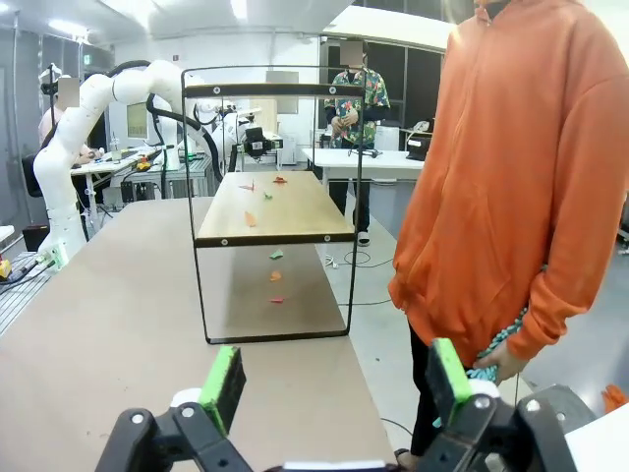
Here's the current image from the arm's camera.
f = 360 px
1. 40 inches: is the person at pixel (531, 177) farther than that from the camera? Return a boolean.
false
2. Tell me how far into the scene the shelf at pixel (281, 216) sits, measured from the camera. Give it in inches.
19.1 inches
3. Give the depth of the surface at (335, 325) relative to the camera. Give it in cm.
51.6 centimetres
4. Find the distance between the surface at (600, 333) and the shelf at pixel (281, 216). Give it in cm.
212.2 centimetres
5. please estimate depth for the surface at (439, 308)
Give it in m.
0.600 metres
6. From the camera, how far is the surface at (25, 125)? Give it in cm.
285.1 centimetres
